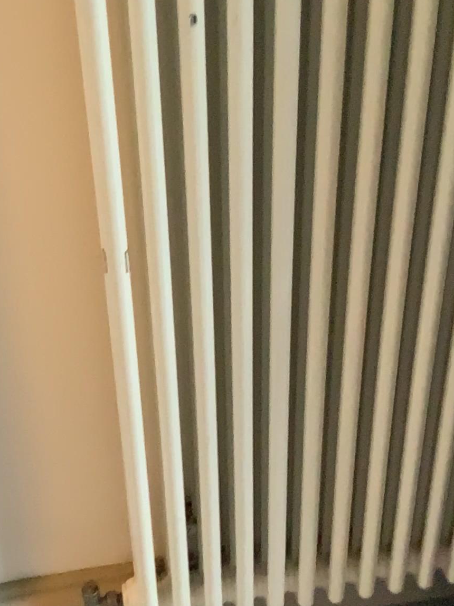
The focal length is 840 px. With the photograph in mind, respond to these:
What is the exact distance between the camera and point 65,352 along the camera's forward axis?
3.57 ft

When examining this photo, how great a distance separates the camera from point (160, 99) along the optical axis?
84cm

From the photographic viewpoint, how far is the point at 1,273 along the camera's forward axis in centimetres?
101

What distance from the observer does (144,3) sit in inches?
32.6

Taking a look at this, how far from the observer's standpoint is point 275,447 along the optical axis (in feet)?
3.58

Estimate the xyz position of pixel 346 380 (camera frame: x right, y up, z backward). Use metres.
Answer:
(0.15, -0.10, -1.08)

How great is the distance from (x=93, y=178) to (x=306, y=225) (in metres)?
0.25

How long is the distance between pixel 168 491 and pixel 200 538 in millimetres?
93

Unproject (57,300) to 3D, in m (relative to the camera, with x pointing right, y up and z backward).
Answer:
(-0.21, 0.00, -1.05)

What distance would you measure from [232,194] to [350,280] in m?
0.18

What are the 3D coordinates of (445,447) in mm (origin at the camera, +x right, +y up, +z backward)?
(296, -196, -1155)

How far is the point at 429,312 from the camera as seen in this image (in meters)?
1.03

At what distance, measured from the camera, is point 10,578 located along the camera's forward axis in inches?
49.2

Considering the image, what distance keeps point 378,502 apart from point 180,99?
0.64 metres

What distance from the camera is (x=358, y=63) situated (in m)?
0.85

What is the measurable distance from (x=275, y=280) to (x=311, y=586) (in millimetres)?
497

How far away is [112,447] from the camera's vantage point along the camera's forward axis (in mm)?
1187
